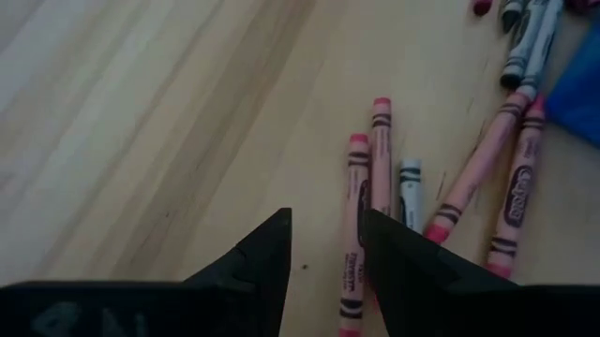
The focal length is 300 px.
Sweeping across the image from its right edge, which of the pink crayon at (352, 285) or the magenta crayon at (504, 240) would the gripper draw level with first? the magenta crayon
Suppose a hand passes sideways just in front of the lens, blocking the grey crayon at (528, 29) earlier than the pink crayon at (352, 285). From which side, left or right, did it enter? right
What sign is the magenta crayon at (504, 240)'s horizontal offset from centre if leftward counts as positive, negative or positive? negative
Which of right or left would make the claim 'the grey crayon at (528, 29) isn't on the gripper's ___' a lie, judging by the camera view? right
